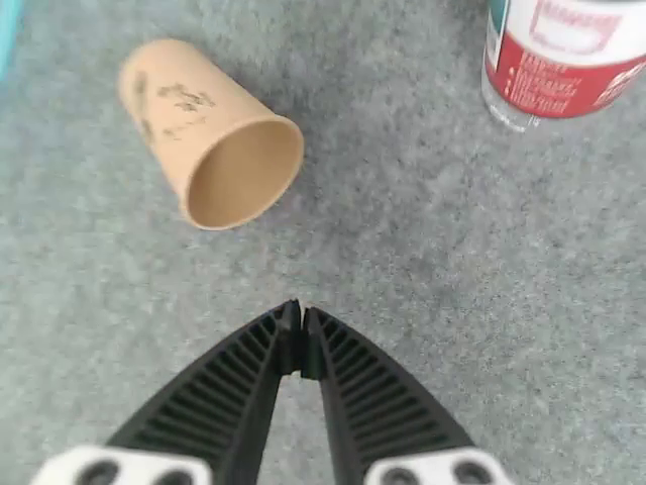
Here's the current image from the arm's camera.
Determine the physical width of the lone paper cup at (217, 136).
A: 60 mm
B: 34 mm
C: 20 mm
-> A
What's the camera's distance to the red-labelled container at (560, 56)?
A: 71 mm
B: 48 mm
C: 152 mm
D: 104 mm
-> C
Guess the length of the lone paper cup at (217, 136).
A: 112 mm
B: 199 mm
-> A
